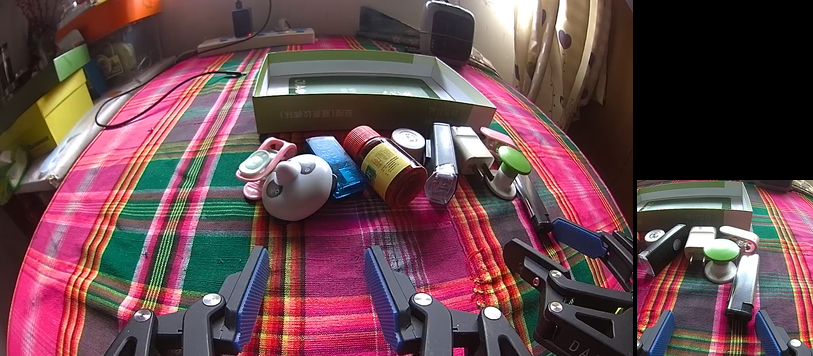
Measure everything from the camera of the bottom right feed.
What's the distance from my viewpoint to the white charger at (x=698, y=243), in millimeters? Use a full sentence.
The distance between the lens and the white charger at (x=698, y=243) is 162 mm.
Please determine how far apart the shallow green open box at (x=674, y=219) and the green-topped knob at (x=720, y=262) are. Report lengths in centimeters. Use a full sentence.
In the real scene, the shallow green open box at (x=674, y=219) and the green-topped knob at (x=720, y=262) are separated by 10.8 cm, point to point.
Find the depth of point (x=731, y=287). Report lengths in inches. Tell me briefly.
Looking through the camera, point (x=731, y=287) is about 5.5 in away.
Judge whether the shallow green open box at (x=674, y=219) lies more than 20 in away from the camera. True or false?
false
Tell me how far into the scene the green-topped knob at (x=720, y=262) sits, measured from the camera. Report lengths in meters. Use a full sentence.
The z-distance from the camera to the green-topped knob at (x=720, y=262) is 0.137 m.
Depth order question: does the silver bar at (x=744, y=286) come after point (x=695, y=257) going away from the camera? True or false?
false
